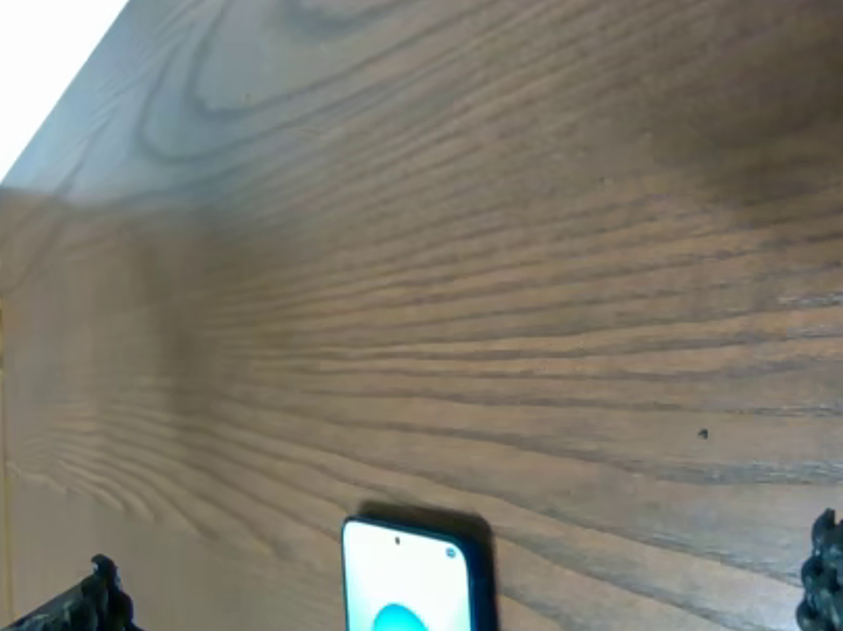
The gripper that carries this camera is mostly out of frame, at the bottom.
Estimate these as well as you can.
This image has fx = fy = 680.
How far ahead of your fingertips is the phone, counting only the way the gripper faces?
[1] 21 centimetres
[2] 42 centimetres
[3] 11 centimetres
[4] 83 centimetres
[3] 11 centimetres
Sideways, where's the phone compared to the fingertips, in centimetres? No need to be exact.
1 centimetre to the left
